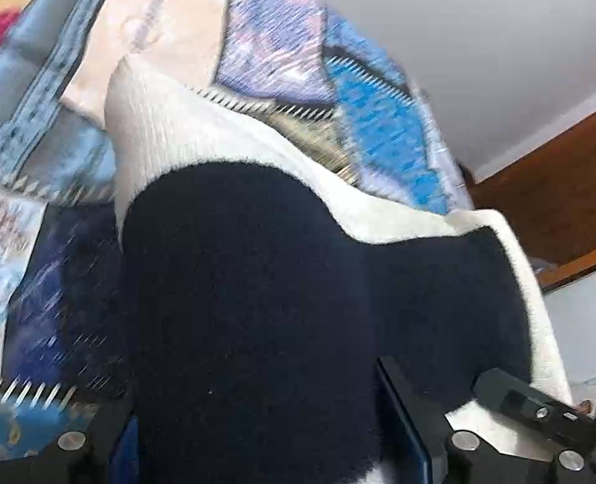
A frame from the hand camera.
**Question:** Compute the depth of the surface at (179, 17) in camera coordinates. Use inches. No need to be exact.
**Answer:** 17 in

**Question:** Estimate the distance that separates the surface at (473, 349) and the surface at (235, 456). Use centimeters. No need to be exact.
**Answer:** 13 cm

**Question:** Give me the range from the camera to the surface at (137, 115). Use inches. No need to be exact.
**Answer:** 6 in

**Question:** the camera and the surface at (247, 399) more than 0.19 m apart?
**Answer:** No

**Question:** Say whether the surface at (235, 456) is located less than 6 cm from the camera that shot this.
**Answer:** No

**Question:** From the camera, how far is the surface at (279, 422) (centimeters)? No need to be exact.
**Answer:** 8 cm

